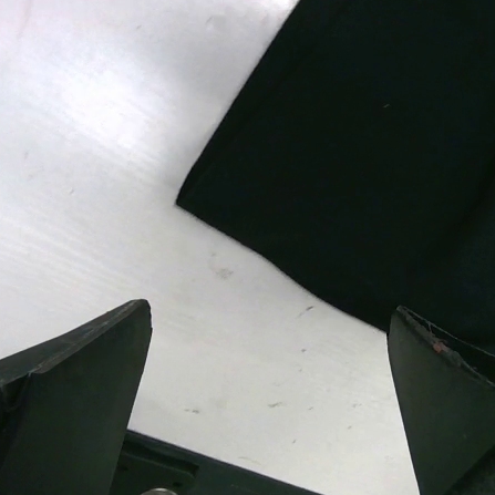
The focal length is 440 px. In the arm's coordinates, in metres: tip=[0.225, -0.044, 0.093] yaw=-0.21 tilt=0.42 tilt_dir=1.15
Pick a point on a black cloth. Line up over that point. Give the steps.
Black cloth: at (421, 152)
Spot straight below the gripper: (260, 226)
Offset right in the picture ≈ 0.076 m
Offset up in the picture ≈ 0.036 m
Picture right, in the arm's axes = (cos(yaw), sin(yaw)) = (cos(-0.21), sin(-0.21)) = (0.978, -0.208)
Picture up, in the arm's axes = (-sin(yaw), cos(yaw)) = (0.208, 0.978)
Move = offset right × picture right + offset up × picture up = 0.076 × (0.978, -0.208) + 0.036 × (0.208, 0.978) = (0.082, 0.019) m
New position = tip + move = (0.225, -0.044) + (0.082, 0.019) = (0.307, -0.025) m
Length of the move = √(0.082² + 0.019²) = 0.084 m
Lined up to begin with (within 0.02 m)? 0.084 ≥ 0.02, so no
